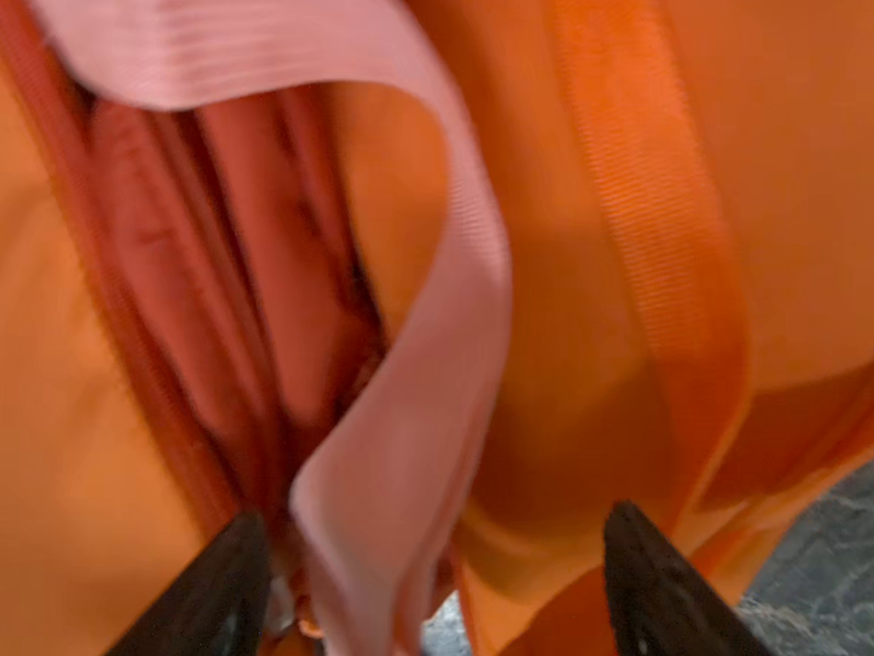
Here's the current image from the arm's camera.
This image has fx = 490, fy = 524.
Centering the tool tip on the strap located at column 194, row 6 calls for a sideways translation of 5.6 centimeters to the left.
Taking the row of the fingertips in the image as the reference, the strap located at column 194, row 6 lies above it.
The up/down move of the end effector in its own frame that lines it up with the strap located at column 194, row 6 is 8.6 centimeters up.
